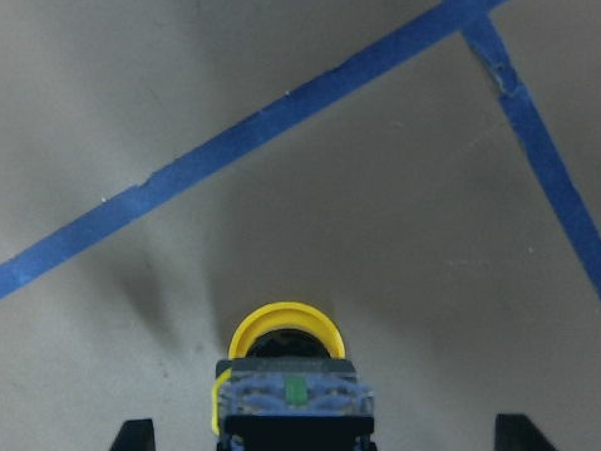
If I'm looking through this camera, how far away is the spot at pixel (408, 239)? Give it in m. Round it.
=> About 0.20 metres.
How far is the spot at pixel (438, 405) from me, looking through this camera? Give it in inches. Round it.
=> About 8 inches.
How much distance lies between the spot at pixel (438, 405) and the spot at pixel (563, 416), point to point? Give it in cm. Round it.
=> About 4 centimetres.
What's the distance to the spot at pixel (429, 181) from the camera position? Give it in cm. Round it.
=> About 20 centimetres.
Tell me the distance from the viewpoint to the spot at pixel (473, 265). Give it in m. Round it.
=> About 0.20 metres.
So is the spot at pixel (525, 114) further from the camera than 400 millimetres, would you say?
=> No.
